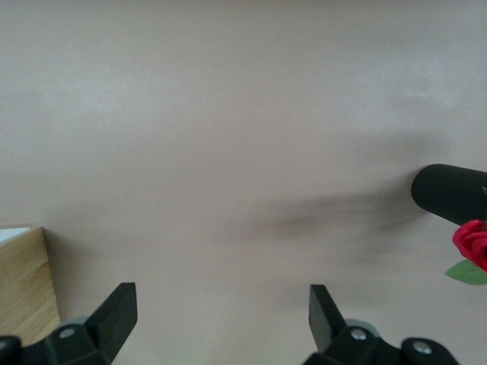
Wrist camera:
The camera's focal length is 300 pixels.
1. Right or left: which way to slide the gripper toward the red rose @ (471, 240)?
right
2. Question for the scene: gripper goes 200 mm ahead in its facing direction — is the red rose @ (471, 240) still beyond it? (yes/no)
no
